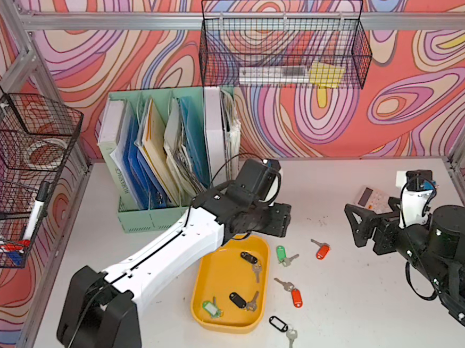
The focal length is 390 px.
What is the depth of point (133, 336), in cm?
47.1
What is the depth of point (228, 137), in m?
0.929
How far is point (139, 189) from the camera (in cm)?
99.6
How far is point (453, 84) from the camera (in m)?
1.069
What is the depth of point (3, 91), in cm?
82.1
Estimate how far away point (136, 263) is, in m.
0.498
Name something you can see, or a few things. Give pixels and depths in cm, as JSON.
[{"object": "key with black white tag", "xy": [274, 320], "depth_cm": 90.2}, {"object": "yellow sticky note pad", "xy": [321, 73], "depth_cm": 93.1}]
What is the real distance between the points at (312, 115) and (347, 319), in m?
0.583
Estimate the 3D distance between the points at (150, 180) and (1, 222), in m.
0.335
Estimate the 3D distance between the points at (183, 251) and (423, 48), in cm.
83.5
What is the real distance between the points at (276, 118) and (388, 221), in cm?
62.6
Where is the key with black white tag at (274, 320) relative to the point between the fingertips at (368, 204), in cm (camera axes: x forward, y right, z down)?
18.3, -16.3, 27.3
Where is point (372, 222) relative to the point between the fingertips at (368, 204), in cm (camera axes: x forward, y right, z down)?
-9.4, -2.2, 2.8
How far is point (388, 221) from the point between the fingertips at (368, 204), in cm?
10.7
